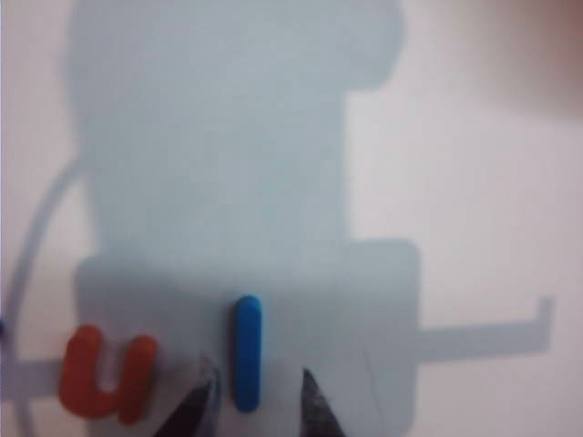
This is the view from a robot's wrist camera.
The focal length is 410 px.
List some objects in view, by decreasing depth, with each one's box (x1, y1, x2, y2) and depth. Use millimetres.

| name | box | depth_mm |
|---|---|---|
| blue plastic stick | [234, 296, 261, 412] | 114 |
| red U-shaped object | [59, 325, 158, 424] | 110 |

